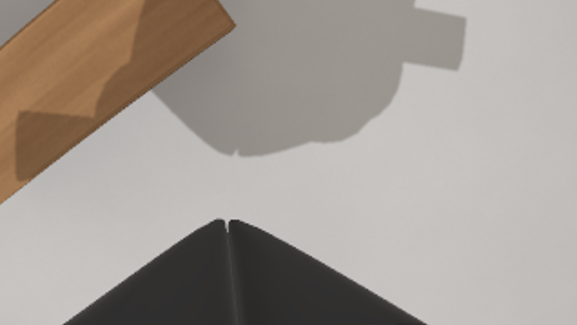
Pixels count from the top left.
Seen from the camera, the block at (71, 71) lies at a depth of 8.3 centimeters.
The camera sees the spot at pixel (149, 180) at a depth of 12.0 centimeters.
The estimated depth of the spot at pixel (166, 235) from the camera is 12.4 centimeters.
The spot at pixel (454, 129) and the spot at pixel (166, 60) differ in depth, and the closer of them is the spot at pixel (166, 60).
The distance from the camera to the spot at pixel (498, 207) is 13.6 centimeters.
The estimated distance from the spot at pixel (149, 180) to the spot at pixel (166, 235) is 1.5 centimeters.
